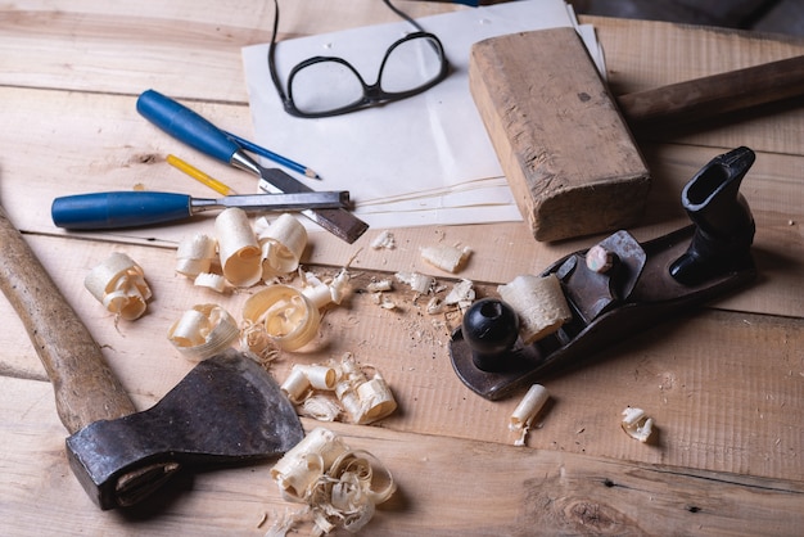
Compute the depth of point (7, 62) in camera coordinates. Use inches. Answer: Estimated at 46.4 in.
The chisel @ (174, 207) from the pencil @ (272, 156), distance? Use inches. Answer: I get 3.8 in.
I want to know how far the chisel @ (174, 207) is from the camera. Use inches. Answer: Depth: 41.5 in.
From this vantage point, how far off is the hand plane @ (619, 287)? Use inches. Answer: Around 37.8 in.
Please tell me the depth of the pencil @ (272, 156) as seen from the camera. Use inches. Answer: Maybe 43.4 in.
Point (685, 58) — depth? Use inches. Answer: Looks like 45.7 in.
How far is the hand plane @ (619, 287) away from point (685, 58)? Use inches. Answer: Roughly 11.5 in.
